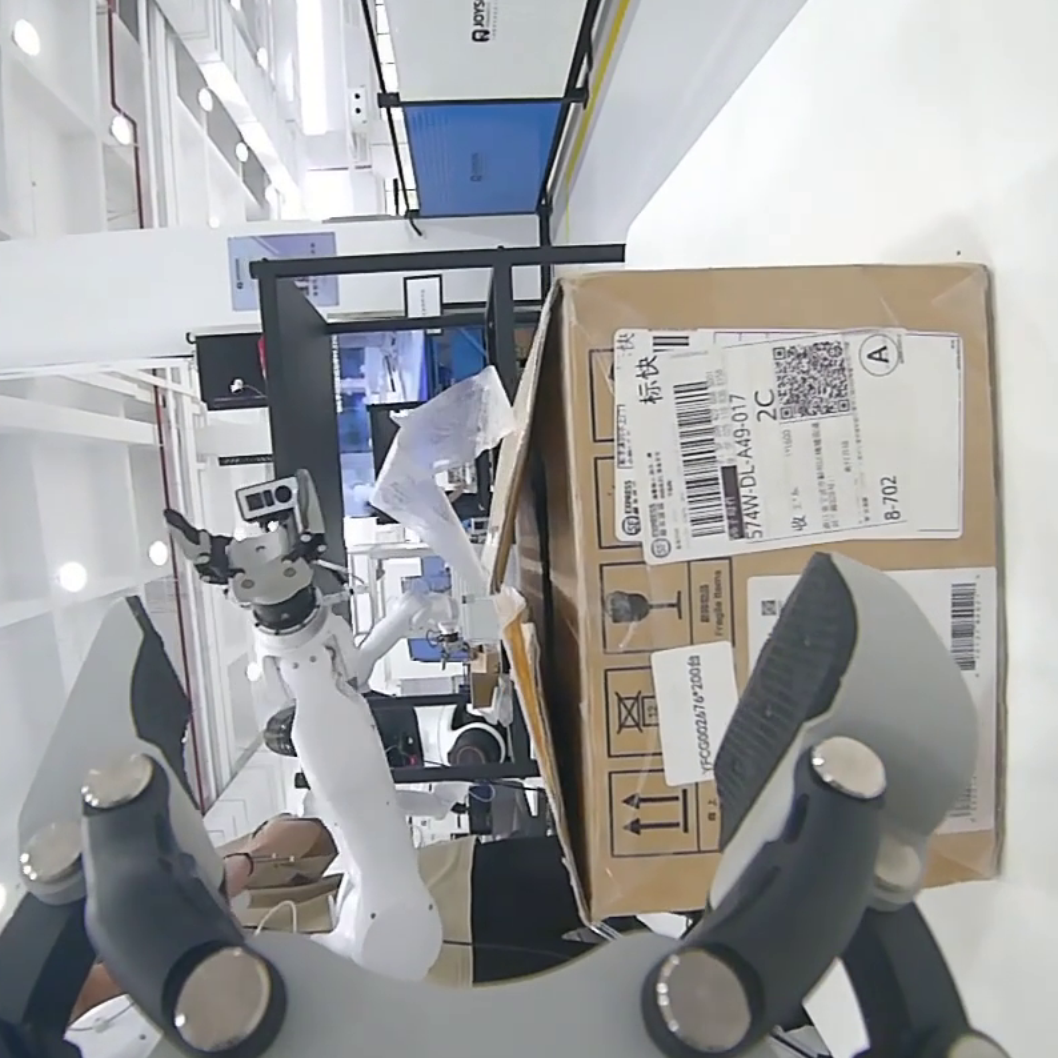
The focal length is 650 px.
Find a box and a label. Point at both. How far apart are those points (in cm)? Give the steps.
Box: pixel (877, 399), depth: about 23.1 cm
Label: pixel (693, 677), depth: about 23.5 cm
Difference in the image plane: about 12.2 cm
Depth difference = 23.5 - 23.1 = 0.4 cm
Total distance = sqrt(difference in the image plane^2 + depth difference^2) = sqrt(12.2^2 + 0.4^2) = 12.2 cm
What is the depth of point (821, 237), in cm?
34.6
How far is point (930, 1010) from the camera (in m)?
0.070
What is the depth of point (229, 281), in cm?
387.5
